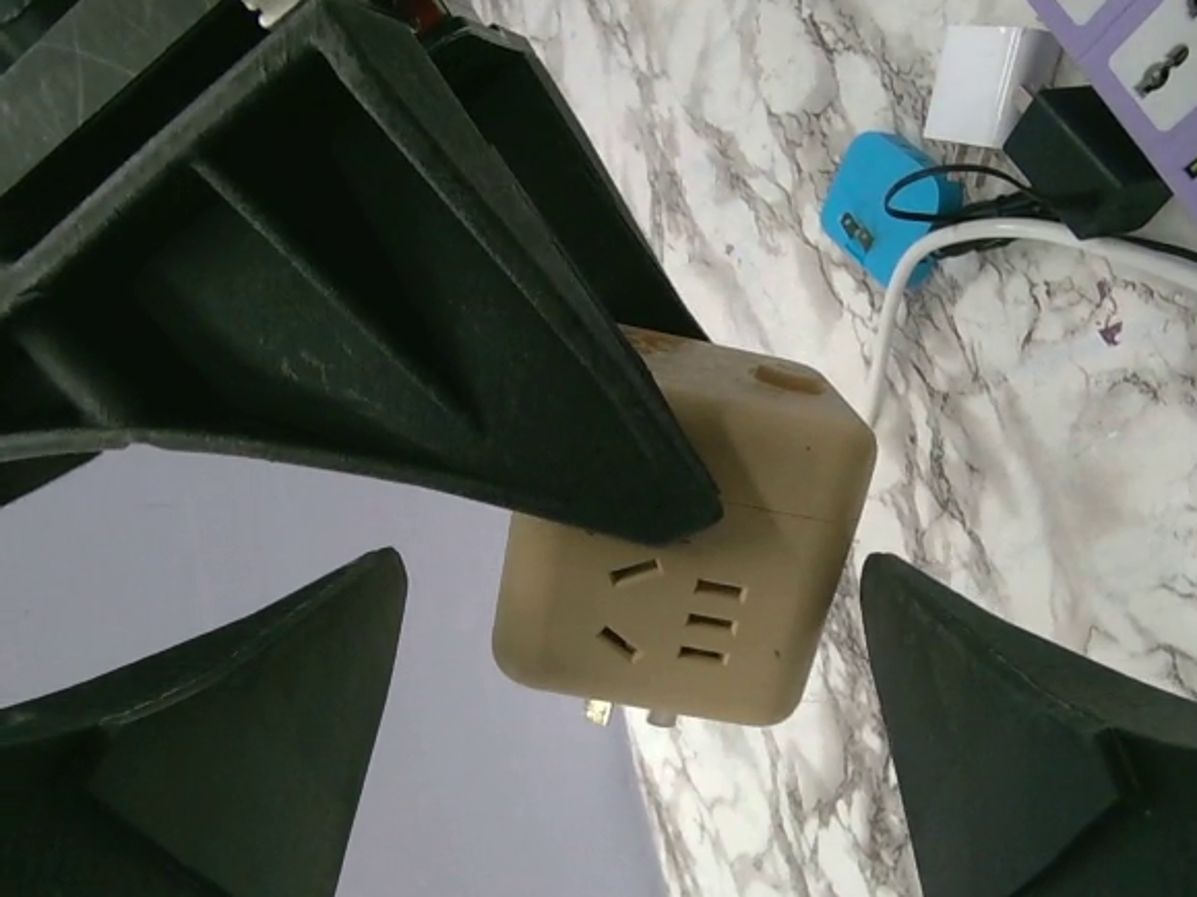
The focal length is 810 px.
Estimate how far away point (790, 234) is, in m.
0.448
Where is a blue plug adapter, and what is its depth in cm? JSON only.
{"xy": [875, 238], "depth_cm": 37.6}
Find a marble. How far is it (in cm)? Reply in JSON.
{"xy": [1040, 445], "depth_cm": 33.8}
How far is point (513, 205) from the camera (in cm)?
10.1
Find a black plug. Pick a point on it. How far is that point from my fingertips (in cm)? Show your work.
Where the fingertips would meet: at (631, 573), depth ≈ 14.9 cm
Black plug: at (1067, 145), depth ≈ 27.2 cm
Ahead = object depth - fingertip depth = 27.2 - 14.9 = 12.3 cm
Right of the fingertips ≈ 14.2 cm
Down from the fingertips ≈ -12.9 cm
Straight-line distance = sqrt(ahead^2 + right^2 + down^2) = sqrt(12.3^2 + 14.2^2 + (-12.9)^2) = 22.8 cm
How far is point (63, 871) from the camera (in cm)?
6.5
